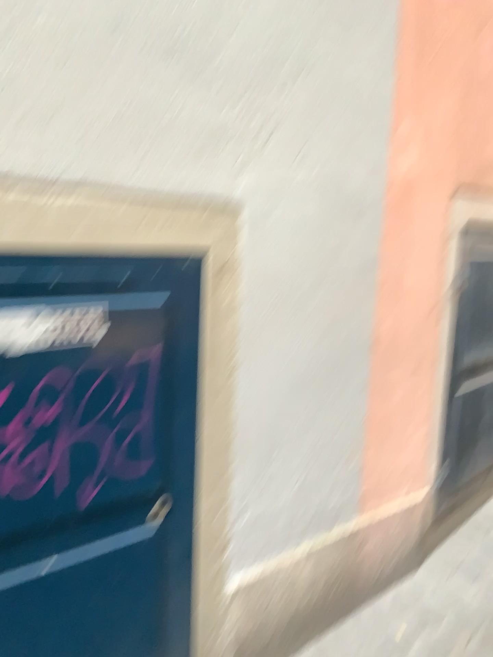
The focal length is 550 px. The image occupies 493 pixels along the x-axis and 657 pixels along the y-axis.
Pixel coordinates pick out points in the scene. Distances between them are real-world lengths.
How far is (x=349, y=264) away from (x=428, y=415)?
2.74ft

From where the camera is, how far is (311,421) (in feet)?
5.64

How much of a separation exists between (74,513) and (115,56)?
98cm

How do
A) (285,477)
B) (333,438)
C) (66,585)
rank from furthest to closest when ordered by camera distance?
1. (333,438)
2. (285,477)
3. (66,585)

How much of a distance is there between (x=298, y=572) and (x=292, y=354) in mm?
724

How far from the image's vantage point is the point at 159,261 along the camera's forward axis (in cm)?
128

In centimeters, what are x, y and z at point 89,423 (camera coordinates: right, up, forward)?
(-35, -21, 122)

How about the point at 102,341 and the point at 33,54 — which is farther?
the point at 102,341

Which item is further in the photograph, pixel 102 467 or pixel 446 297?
pixel 446 297

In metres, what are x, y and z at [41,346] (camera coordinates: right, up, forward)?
(-0.42, -0.04, 1.12)

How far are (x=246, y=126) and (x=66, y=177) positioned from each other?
49cm

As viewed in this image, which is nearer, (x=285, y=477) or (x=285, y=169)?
(x=285, y=169)

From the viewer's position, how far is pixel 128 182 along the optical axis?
47.4 inches

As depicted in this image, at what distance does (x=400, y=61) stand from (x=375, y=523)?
160 centimetres

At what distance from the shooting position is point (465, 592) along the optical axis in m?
2.19

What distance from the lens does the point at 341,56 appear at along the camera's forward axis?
1563mm

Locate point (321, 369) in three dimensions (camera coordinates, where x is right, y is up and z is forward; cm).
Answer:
(23, -13, 171)

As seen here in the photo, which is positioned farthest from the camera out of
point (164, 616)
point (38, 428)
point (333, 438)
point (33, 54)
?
point (333, 438)

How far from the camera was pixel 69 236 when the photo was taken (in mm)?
1133

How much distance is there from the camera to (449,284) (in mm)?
2164

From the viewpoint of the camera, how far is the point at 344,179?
165cm

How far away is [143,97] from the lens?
119 centimetres

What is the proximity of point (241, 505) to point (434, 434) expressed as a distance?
1043mm
